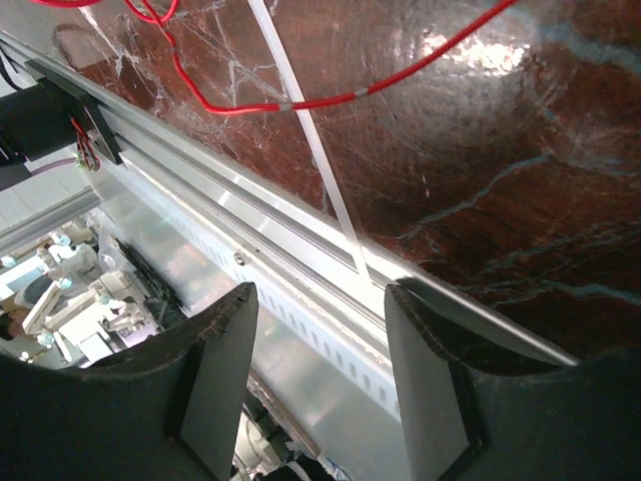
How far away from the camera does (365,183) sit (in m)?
0.128

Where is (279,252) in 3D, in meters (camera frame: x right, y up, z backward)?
(-0.023, -0.004, -0.214)

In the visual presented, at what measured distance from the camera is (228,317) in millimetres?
106

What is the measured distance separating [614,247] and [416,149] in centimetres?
5.0

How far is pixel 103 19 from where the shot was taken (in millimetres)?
217

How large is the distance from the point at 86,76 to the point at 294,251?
0.847 ft

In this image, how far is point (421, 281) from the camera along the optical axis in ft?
0.441

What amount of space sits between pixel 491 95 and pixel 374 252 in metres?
0.076

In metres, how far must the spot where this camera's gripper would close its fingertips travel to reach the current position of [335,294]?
0.045

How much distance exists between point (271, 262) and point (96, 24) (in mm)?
175

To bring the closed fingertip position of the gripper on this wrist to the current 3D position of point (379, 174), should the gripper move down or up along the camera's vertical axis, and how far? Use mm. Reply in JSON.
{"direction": "up", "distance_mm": 39}

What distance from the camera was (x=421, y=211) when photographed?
0.380 ft

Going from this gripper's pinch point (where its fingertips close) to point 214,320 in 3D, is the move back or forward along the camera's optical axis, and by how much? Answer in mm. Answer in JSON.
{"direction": "back", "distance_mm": 47}

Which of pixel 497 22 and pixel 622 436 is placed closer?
pixel 622 436

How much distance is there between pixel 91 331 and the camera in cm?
377.0

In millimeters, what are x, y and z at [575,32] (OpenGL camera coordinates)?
(42, 35, -64)

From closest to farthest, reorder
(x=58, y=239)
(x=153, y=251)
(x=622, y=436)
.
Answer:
(x=622, y=436), (x=153, y=251), (x=58, y=239)

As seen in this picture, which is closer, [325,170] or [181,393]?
[181,393]

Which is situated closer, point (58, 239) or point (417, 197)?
point (417, 197)

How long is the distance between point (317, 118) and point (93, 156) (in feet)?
1.224

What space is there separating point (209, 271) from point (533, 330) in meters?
0.311

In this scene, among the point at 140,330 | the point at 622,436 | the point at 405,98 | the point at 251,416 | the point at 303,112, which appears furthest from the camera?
the point at 140,330

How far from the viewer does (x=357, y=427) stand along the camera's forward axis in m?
0.302

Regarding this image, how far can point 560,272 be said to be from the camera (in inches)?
3.63

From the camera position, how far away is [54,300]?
122.4cm

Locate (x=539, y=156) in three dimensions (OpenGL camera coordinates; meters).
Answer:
(0.044, 0.018, -0.080)

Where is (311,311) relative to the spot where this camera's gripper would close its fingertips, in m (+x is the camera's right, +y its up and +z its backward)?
(-0.001, -0.020, -0.073)
